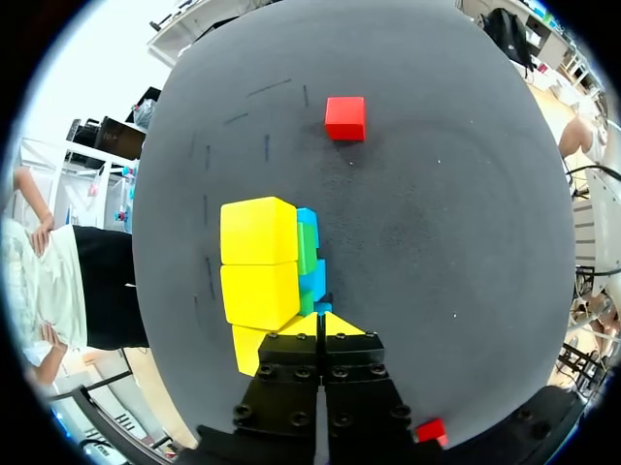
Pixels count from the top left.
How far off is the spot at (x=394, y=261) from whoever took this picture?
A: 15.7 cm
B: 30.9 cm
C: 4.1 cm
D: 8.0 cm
A: 15.7 cm
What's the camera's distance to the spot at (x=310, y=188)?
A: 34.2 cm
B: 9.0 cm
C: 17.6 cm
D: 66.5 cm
C: 17.6 cm
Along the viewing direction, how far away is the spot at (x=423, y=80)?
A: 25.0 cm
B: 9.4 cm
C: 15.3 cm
C: 15.3 cm
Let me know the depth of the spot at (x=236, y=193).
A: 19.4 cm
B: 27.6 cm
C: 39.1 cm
A: 19.4 cm
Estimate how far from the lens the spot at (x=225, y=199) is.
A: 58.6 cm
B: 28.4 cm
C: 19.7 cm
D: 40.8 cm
C: 19.7 cm
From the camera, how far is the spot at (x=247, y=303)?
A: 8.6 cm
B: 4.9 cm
A: 8.6 cm
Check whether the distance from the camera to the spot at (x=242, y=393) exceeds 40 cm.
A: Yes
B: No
B: No
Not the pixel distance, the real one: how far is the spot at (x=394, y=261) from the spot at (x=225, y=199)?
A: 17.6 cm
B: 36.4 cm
A: 17.6 cm
